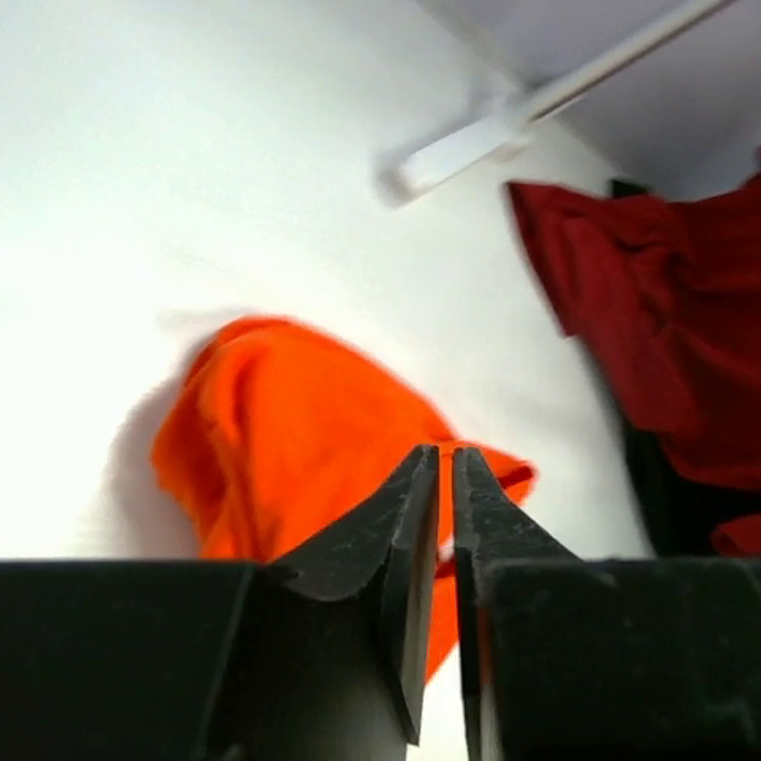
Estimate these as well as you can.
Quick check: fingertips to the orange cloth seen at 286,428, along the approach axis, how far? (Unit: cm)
7.3
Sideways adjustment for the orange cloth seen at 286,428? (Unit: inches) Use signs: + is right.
-2.8
